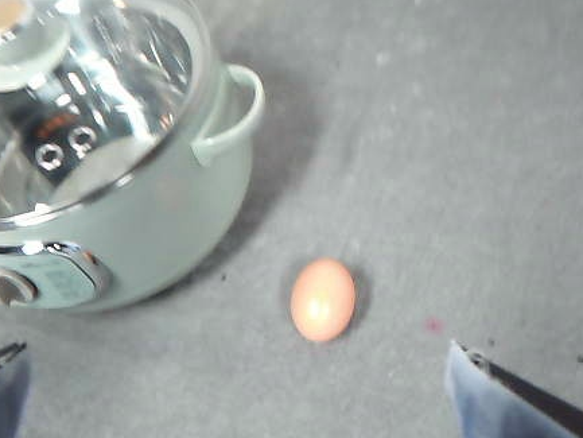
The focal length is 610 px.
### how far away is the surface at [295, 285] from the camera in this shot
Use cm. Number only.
44.9

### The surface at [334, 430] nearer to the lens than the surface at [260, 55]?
yes

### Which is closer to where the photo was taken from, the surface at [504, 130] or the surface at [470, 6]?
surface at [504, 130]

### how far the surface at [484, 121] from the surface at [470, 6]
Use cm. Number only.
13.9

